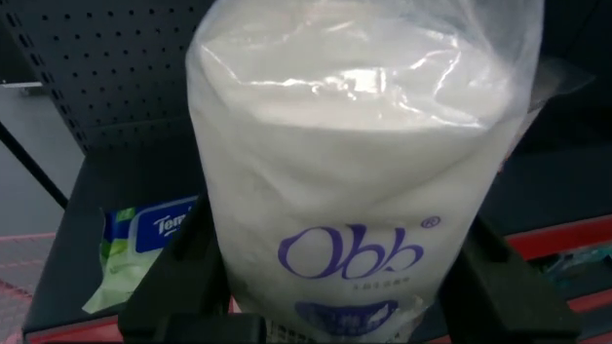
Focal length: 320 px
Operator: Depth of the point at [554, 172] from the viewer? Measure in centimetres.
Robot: Looks like 52.4 centimetres.
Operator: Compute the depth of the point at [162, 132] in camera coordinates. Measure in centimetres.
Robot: It's roughly 54.8 centimetres from the lens.
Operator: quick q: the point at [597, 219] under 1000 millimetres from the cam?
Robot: Yes
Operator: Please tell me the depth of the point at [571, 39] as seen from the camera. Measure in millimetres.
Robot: Estimated at 616 millimetres.
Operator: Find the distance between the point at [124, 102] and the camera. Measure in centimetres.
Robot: The depth is 50.3 centimetres.
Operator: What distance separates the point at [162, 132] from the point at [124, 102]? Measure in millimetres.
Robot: Looks like 73 millimetres.
